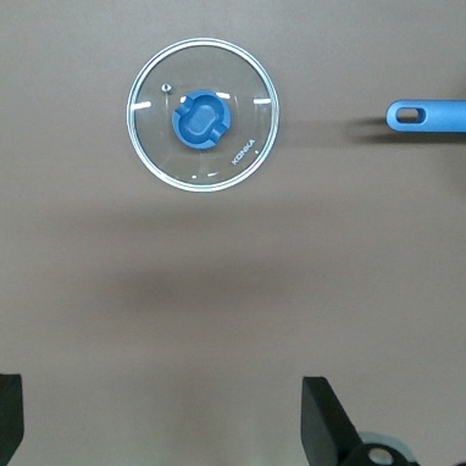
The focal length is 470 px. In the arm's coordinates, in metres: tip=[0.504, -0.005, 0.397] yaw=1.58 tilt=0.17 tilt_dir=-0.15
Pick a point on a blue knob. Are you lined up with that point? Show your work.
Blue knob: at (203, 118)
Where the gripper would land: (194, 173)
Error right in the image: about 0.013 m
Error up in the image: about 0.066 m
Image right, in the arm's axes = (cos(yaw), sin(yaw)) = (cos(1.58), sin(1.58)) = (-0.009, 1.000)
Image up, in the arm's axes = (-sin(yaw), cos(yaw)) = (-1.000, -0.009)
Move = error right * image right + error up * image up = 0.013 * (-0.009, 1.000) + 0.066 * (-1.000, -0.009) = (-0.066, 0.012) m
New position = tip + move = (0.504, -0.005) + (-0.066, 0.012) = (0.438, 0.007) m
Length of the move = sqrt((-0.066)^2 + 0.012^2) = 0.067 m
Lined up (within 0.02 m)? 0.067 >= 0.02, so no
